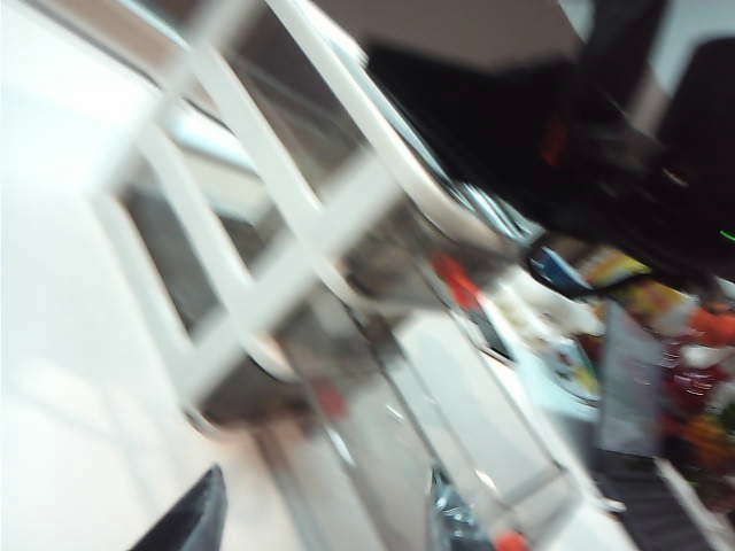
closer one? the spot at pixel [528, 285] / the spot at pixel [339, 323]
the spot at pixel [339, 323]
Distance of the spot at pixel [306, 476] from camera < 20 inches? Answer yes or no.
yes
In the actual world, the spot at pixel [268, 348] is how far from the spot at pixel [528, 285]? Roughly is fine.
25 inches
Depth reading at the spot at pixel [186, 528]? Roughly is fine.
3 inches
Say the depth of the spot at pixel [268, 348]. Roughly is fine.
9 inches
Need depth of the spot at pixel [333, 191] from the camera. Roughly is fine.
8 inches
